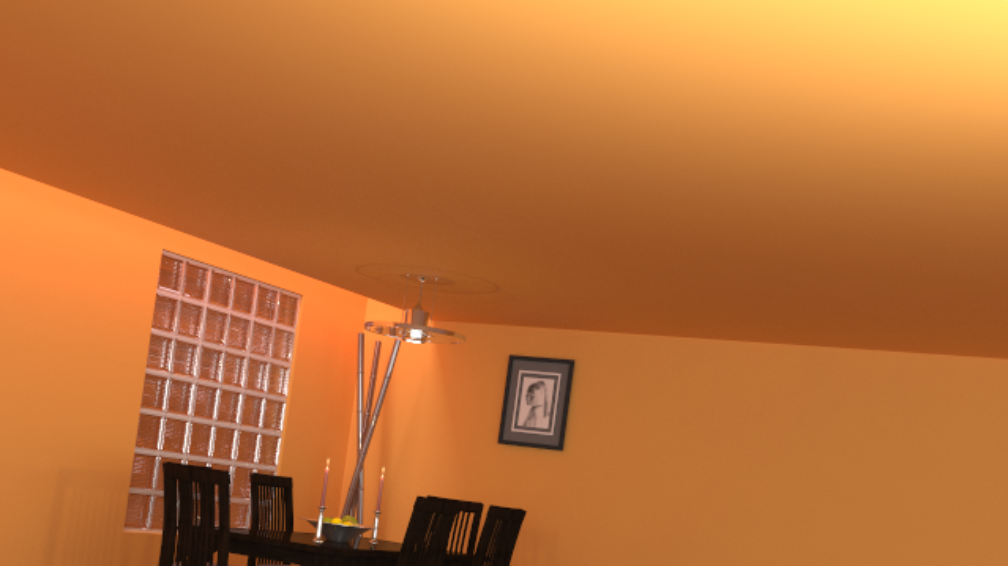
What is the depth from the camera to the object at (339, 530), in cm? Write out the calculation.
Edges: (307, 527), (364, 527)
Physical size across the view ≈ 23.0 cm
Size in pixels = 364 - 307 = 57 px
Focal length ≈ 1400 px
Depth = focal length · physical size / size in pixels = 1400 · 23.0 / 57 = 564.9 cm
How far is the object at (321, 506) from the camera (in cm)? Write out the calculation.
Edges: (326, 460), (318, 543)
Physical size across the view ≈ 31.7 cm
Size in pixels = √((326 - 318)² + (543 - 460)²) = 83 px
Depth = focal length · physical size / size in pixels = 1400 · 31.7 / 83 = 534.7 cm
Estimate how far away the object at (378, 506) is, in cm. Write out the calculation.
Edges: (384, 467), (373, 548)
Physical size across the view ≈ 34.1 cm
Size in pixels = √((384 - 373)² + (548 - 467)²) = 82 px
Depth = focal length · physical size / size in pixels = 1400 · 34.1 / 82 = 582.2 cm
